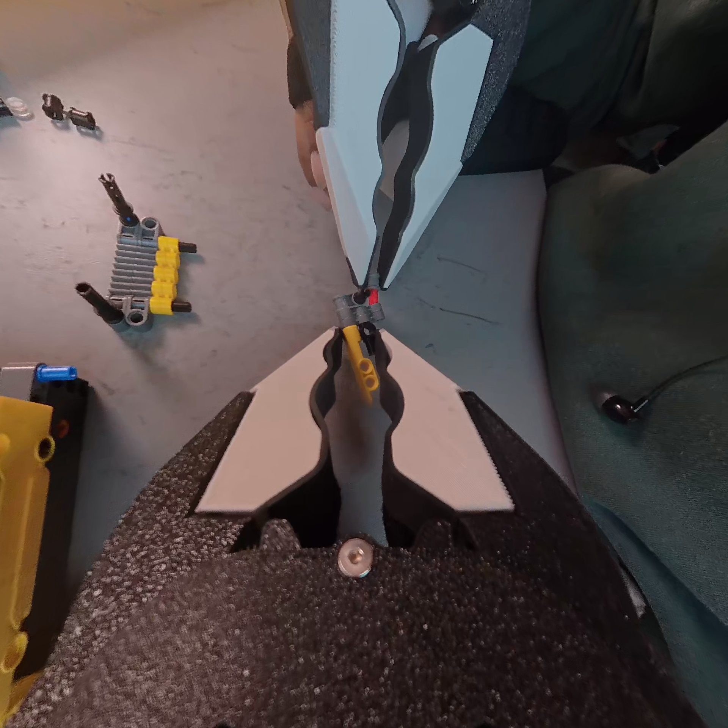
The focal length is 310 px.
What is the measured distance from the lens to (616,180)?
207 millimetres

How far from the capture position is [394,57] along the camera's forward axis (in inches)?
4.28

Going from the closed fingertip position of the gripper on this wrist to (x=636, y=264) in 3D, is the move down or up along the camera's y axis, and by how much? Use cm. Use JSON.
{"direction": "up", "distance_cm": 4.3}

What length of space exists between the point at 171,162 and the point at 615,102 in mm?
338

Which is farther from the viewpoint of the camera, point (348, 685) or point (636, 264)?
point (636, 264)

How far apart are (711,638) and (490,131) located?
12.48 inches

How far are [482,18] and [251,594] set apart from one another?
18.8cm

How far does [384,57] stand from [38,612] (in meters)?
0.213

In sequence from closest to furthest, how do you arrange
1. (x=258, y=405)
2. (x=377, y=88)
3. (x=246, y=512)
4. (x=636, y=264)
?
(x=246, y=512) < (x=258, y=405) < (x=377, y=88) < (x=636, y=264)

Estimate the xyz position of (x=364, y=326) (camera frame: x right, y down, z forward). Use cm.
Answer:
(0.0, -1.8, 14.9)

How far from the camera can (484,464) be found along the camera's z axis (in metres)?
0.073

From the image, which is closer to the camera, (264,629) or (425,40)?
(264,629)

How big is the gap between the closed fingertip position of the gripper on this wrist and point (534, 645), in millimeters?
125

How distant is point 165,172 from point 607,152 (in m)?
0.350

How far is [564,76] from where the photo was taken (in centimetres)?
22.9

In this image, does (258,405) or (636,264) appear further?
(636,264)

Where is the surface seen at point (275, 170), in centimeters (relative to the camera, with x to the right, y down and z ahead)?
(-5.3, -11.6, 18.3)

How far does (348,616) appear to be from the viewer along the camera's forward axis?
0.149 feet

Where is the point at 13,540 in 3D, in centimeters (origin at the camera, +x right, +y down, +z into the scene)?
(-8.8, 4.4, 7.7)

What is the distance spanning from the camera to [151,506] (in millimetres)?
64

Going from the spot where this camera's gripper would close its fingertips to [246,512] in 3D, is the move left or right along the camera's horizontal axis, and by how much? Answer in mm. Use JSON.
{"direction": "left", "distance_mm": 24}

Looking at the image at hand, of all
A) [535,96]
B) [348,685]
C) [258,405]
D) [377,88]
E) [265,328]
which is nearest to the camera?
[348,685]

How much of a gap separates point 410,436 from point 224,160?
18.9cm

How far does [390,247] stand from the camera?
145mm

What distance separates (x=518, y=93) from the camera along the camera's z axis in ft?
0.780

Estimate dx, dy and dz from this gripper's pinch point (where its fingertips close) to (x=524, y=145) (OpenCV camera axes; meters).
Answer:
(0.125, -0.156, 0.085)

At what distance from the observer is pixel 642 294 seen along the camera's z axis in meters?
0.168
